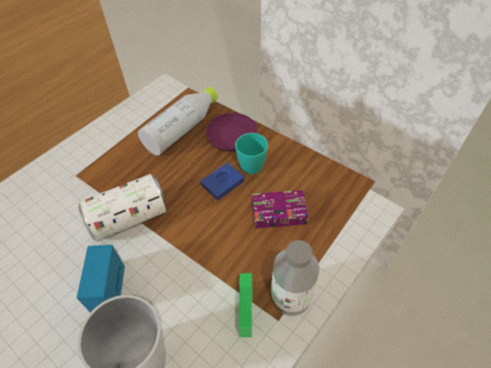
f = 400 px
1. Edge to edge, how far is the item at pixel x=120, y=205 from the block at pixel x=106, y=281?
around 0.034 meters
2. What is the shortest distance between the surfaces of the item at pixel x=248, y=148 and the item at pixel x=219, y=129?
around 0.015 meters
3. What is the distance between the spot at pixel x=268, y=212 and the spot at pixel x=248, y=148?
around 0.141 meters
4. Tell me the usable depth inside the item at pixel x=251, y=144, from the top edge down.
around 0.055 meters
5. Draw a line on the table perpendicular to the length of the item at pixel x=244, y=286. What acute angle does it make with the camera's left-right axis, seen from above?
around 2°
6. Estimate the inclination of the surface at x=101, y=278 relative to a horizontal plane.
around 0°
